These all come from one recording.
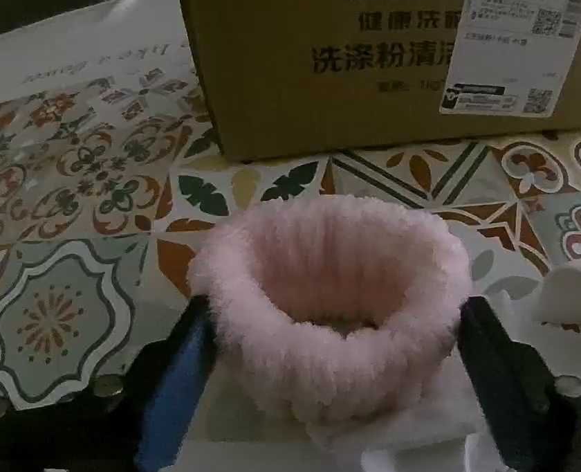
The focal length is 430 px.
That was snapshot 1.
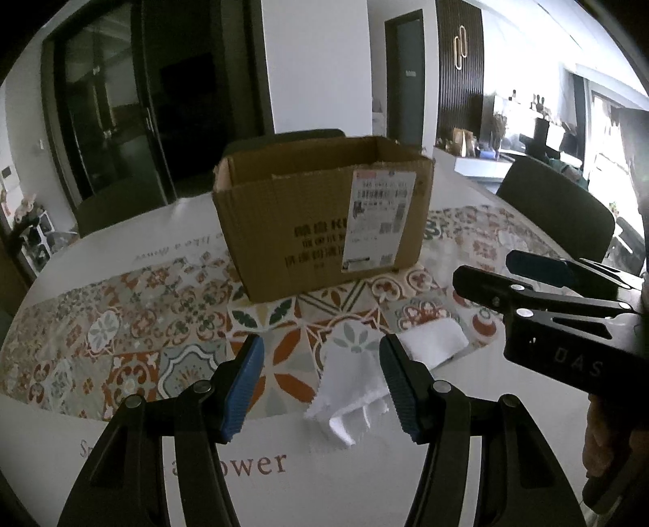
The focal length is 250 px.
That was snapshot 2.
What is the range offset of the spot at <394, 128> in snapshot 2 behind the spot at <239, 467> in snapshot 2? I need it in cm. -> Estimated 289.2 centimetres.
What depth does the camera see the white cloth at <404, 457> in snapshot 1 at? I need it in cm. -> I'd estimate 11.5 centimetres.
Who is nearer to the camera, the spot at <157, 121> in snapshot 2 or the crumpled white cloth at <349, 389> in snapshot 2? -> The crumpled white cloth at <349, 389> in snapshot 2 is in front.
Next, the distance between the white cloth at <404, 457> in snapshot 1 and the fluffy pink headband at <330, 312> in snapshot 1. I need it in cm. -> The distance is about 5.4 centimetres.
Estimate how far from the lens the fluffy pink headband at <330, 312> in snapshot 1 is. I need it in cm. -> 14.1 centimetres from the camera.
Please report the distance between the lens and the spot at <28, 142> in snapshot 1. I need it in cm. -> I'd estimate 28.1 centimetres.
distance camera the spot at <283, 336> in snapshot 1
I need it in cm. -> The spot at <283, 336> in snapshot 1 sits about 10.2 centimetres away.
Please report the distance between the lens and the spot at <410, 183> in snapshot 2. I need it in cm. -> The depth is 24.2 centimetres.
